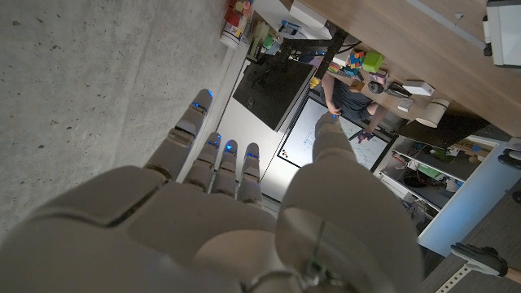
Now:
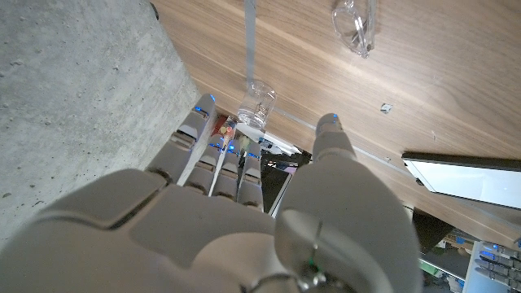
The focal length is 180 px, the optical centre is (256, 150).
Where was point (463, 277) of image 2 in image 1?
[464, 179]
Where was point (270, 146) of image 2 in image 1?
[295, 31]
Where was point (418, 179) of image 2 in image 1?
[488, 45]
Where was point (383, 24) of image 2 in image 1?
out of view
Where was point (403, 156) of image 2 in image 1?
[489, 2]
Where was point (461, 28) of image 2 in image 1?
out of view
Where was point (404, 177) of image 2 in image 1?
[467, 50]
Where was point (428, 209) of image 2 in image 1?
[471, 102]
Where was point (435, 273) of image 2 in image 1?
[435, 176]
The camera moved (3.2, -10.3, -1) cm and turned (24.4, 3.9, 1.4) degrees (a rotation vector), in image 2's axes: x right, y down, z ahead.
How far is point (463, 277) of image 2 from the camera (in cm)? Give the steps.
In image 1: (464, 179)
Lens distortion: small, but non-square pixels can throw off triangulation
Depth ≈ 147.3 cm
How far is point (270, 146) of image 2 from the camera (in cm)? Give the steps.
In image 1: (295, 31)
Lens distortion: small, but non-square pixels can throw off triangulation
Depth ≈ 110.1 cm
